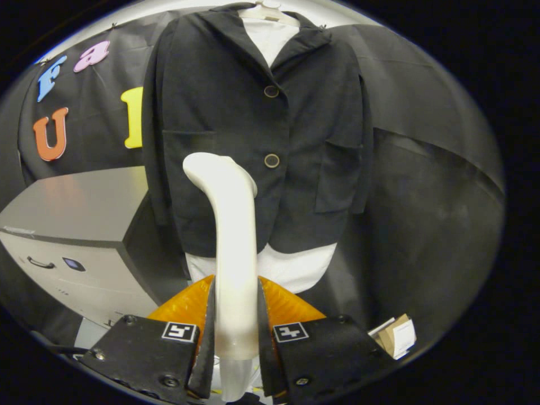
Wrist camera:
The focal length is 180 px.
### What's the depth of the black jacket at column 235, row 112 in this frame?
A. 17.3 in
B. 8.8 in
B

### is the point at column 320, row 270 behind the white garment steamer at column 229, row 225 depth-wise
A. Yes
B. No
A

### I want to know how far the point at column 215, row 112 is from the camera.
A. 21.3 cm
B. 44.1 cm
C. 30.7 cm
A

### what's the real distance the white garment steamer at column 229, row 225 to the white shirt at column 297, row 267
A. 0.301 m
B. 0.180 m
A

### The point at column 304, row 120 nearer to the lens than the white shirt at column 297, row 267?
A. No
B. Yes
B

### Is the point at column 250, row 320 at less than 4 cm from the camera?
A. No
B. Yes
A

